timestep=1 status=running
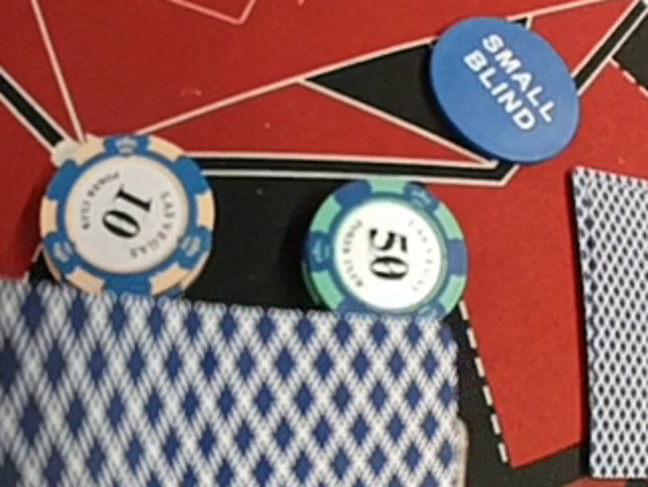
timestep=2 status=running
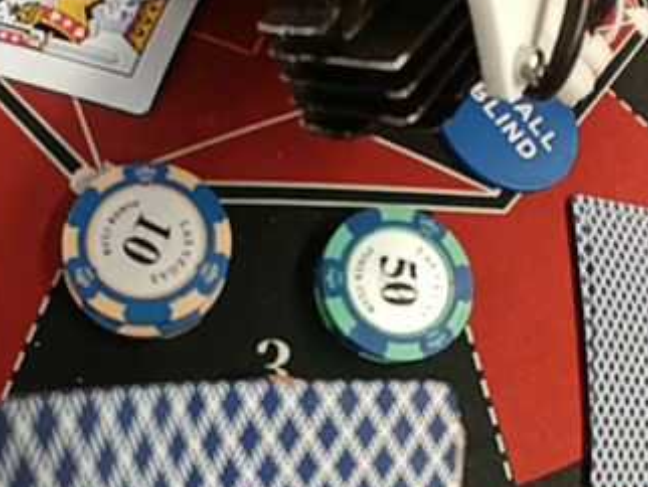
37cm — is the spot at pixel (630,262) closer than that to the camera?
Yes
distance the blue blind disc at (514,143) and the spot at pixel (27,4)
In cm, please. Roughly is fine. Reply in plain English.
Looks like 15cm.
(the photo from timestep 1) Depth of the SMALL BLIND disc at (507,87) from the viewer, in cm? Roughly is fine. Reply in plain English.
About 19cm from the camera.
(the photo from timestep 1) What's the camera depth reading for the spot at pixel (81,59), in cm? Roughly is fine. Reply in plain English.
Around 17cm.
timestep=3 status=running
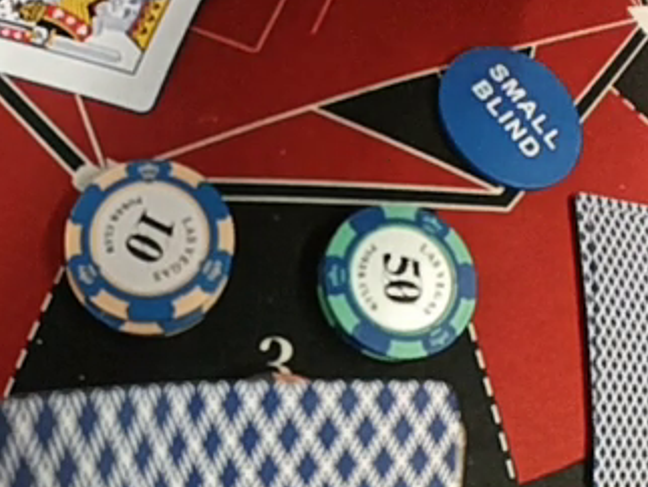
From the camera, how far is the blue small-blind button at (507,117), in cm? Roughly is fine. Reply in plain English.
Looks like 20cm.
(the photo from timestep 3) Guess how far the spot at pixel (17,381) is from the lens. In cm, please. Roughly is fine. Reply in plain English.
Roughly 15cm.
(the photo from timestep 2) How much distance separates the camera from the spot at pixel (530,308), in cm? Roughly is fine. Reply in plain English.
About 18cm from the camera.
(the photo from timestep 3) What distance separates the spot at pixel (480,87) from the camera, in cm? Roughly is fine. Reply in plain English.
Somewhere near 20cm.
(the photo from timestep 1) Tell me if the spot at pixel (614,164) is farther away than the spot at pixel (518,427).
Yes
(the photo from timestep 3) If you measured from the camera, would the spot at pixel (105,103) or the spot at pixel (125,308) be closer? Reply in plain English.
The spot at pixel (125,308) is closest.
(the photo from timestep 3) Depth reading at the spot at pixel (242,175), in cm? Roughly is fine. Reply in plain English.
It's 18cm away.
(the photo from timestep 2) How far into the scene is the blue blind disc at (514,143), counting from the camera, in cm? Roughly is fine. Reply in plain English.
It's roughly 20cm from the lens.
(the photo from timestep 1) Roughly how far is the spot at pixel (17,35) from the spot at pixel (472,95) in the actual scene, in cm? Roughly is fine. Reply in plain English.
Straight line: 13cm.
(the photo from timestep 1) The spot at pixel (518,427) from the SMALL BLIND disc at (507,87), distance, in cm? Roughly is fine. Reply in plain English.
Roughly 10cm.
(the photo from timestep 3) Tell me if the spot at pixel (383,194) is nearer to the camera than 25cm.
Yes
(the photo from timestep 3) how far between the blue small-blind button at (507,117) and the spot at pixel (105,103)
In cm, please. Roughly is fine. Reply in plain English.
My estimate is 12cm.
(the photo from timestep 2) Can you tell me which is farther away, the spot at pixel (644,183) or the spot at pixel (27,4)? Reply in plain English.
I think the spot at pixel (644,183).
